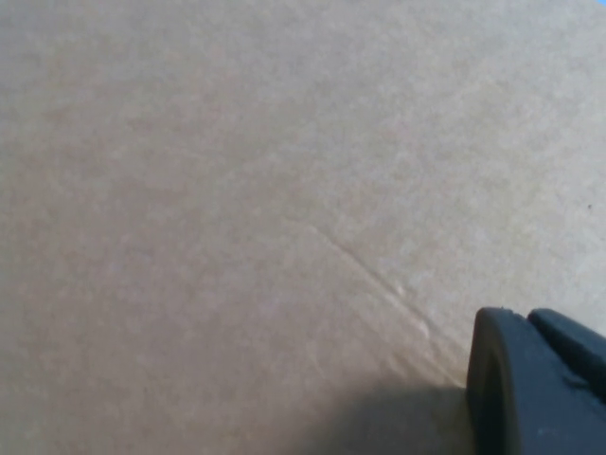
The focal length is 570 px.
**Please identify which of the surface at (463, 368) and the surface at (571, 352) is nearest the camera.**
surface at (571, 352)

**How far is the surface at (543, 373) located from the surface at (493, 337), in meters? Digits only.**
0.015

**Check whether the distance from the camera to the surface at (543, 373) is below 0.18 m. Reply YES or NO.**
YES

**Which object has the greater depth, the surface at (488, 339) or the surface at (5, 65)?**
surface at (5, 65)

